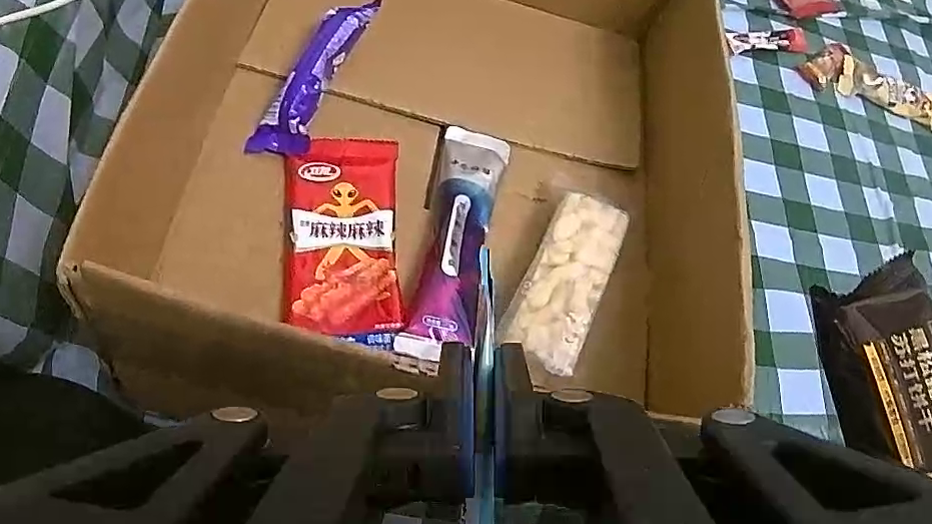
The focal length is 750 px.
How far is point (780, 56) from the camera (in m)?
0.62
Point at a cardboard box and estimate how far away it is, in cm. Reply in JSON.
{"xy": [542, 17], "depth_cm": 53.5}
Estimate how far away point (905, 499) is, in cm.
6.8
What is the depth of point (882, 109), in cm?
62.4
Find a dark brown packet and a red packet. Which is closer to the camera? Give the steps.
Dark brown packet: pixel (897, 393), depth ≈ 17.1 cm
Red packet: pixel (341, 289), depth ≈ 36.5 cm
Depths: 17.1 < 36.5
Closer: dark brown packet
